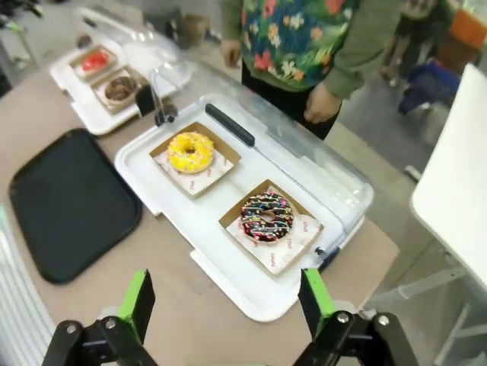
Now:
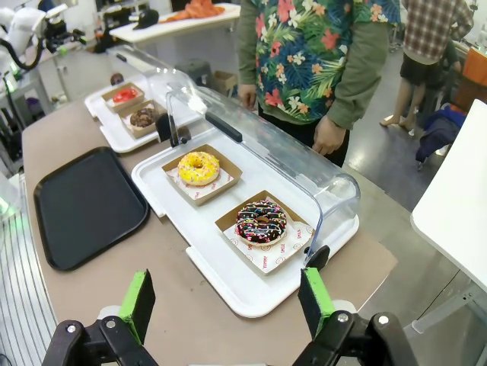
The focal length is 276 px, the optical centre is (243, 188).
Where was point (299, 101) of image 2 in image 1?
[294, 66]
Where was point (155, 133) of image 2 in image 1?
[135, 108]
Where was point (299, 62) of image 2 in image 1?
[297, 26]
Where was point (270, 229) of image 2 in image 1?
[278, 228]
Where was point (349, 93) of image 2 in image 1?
[351, 63]
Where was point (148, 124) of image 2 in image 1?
[125, 97]
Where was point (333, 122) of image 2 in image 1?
[330, 92]
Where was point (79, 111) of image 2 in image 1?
[45, 84]
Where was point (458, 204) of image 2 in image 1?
[454, 186]
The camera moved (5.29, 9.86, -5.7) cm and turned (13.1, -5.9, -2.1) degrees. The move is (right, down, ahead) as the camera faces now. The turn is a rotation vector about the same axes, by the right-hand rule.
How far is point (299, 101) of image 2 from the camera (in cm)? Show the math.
Match in image 1: (294, 66)
Lens distortion: too large to triangulate
Depth ≈ 76.2 cm
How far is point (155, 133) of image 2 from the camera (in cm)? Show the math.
Match in image 1: (135, 108)
Lens distortion: too large to triangulate
Depth ≈ 72.4 cm
